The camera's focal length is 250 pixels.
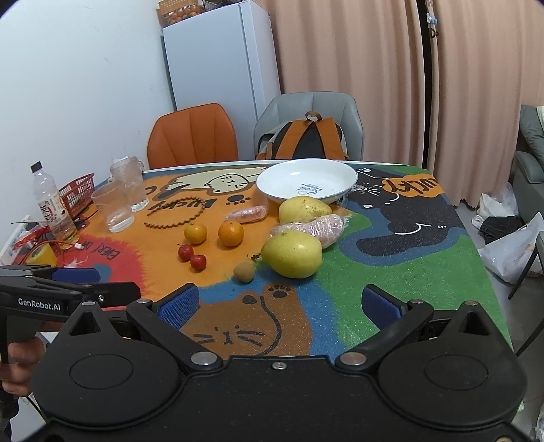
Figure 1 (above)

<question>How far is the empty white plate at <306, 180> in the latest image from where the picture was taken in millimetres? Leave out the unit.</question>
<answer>560</answer>
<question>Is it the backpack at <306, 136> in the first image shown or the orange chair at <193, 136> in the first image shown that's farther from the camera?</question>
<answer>orange chair</answer>
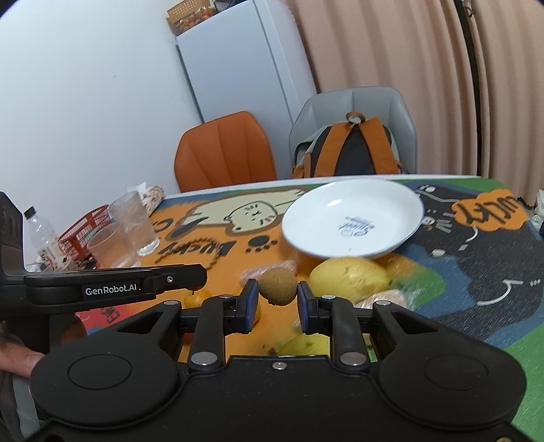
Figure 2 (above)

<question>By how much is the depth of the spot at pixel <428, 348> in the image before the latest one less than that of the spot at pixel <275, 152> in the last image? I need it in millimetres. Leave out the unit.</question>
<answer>1152</answer>
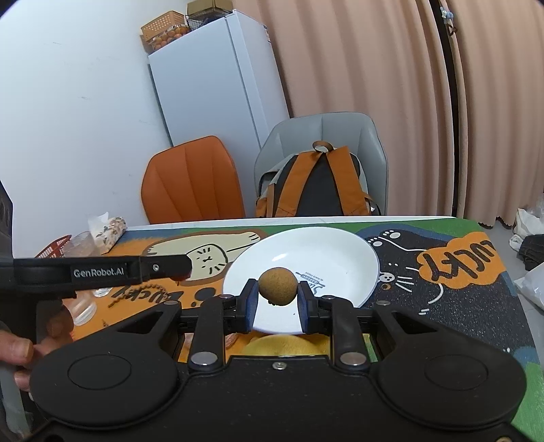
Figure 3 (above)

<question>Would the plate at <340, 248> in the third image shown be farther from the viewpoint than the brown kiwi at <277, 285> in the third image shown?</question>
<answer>Yes</answer>
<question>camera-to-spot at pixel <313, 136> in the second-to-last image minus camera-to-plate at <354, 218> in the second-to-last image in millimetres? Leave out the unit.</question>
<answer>474</answer>
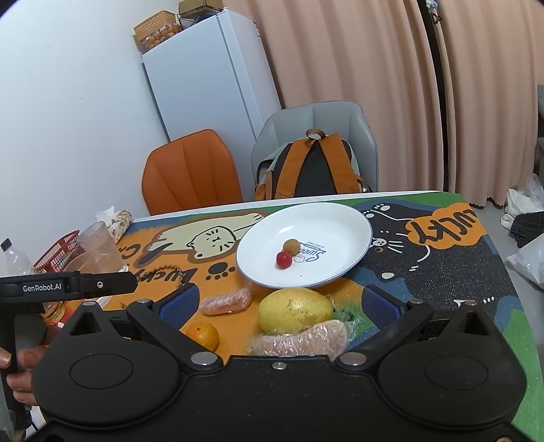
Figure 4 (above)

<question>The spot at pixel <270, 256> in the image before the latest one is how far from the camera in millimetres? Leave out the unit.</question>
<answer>392</answer>
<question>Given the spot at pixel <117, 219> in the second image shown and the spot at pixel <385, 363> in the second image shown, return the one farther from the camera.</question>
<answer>spot at pixel <117, 219> in the second image shown</answer>
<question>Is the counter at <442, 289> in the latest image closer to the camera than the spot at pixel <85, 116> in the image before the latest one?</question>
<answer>Yes</answer>
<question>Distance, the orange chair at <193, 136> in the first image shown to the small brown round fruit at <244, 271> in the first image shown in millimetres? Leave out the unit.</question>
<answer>1124</answer>
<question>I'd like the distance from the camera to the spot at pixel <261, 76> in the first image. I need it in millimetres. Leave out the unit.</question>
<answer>1137</answer>
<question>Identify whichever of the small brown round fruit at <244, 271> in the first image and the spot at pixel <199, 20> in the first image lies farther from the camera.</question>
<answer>spot at pixel <199, 20> in the first image</answer>
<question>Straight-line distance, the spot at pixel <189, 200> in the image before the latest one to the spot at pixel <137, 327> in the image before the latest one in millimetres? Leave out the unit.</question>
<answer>1152</answer>
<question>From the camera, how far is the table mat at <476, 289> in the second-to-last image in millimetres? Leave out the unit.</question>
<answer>251</answer>
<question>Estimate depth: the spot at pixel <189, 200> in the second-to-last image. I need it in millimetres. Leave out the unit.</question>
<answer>1151</answer>
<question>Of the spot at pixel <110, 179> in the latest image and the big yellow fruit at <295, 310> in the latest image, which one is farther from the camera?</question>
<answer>spot at pixel <110, 179> in the latest image</answer>
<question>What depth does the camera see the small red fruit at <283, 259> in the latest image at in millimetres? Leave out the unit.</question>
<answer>374</answer>
